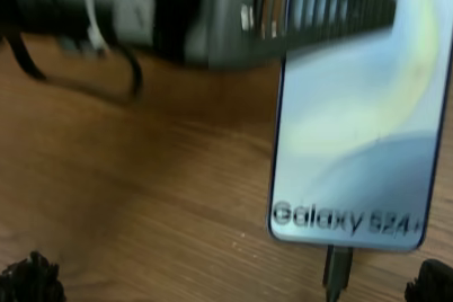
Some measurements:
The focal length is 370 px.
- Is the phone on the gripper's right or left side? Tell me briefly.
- Going by the photo, right.
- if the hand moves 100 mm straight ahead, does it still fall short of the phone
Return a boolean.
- False
